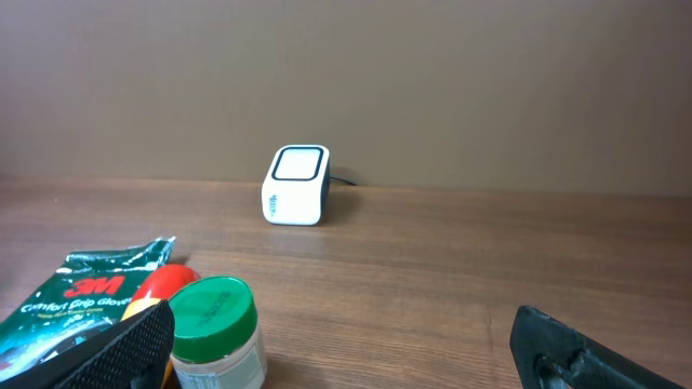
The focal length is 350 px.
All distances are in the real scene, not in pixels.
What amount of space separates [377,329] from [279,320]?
0.10 m

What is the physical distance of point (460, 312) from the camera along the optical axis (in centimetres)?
35.0

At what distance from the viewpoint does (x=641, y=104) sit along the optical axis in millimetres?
508

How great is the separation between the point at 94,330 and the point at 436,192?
0.50 m

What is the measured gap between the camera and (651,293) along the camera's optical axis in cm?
36.1

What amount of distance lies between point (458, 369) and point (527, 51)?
17.64 inches

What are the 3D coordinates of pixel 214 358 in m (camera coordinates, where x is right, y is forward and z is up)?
(-0.080, 0.217, -0.103)

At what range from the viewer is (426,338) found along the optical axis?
0.32 meters

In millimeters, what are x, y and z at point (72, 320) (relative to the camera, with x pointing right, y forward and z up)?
(-265, 342, -125)

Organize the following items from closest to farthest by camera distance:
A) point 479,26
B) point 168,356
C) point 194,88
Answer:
point 168,356
point 479,26
point 194,88

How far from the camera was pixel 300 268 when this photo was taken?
0.43 m

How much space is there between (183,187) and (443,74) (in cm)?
51.8

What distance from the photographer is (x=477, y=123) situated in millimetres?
564

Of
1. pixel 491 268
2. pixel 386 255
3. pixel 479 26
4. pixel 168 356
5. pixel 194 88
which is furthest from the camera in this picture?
pixel 194 88

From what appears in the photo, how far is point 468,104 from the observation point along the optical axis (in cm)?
55.4

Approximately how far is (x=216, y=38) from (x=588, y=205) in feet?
2.15

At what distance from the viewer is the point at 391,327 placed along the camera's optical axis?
1.101ft

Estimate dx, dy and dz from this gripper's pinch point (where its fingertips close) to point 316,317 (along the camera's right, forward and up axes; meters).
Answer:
(-0.027, 0.259, -0.090)

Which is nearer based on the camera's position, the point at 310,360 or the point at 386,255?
the point at 310,360

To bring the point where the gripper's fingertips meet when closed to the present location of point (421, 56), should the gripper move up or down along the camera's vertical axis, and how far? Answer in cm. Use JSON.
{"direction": "up", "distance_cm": 24.4}

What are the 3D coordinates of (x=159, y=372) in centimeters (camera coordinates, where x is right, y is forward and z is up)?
(-4.6, 8.8, -4.5)

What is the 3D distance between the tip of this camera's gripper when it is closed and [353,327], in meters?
0.26

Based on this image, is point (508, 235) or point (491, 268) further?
point (508, 235)

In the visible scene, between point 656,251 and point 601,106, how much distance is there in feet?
0.73

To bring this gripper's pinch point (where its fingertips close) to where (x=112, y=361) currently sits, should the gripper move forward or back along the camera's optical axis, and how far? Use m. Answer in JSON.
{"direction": "back", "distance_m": 0.024}

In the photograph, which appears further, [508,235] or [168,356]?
[508,235]

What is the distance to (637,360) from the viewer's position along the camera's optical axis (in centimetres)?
29.1
